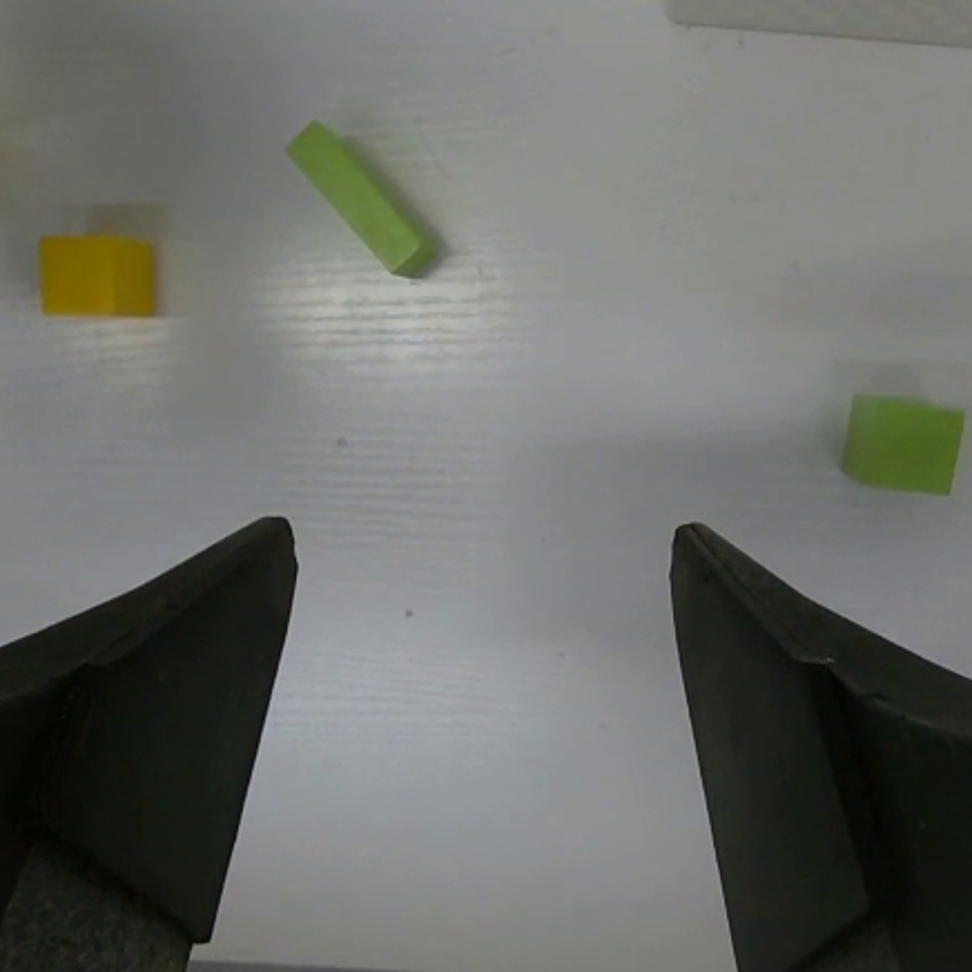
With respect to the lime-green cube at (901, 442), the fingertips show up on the left side of the frame.
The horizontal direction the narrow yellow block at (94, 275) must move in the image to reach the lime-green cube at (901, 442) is right.
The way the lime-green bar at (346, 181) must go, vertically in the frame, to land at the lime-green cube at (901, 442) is down.
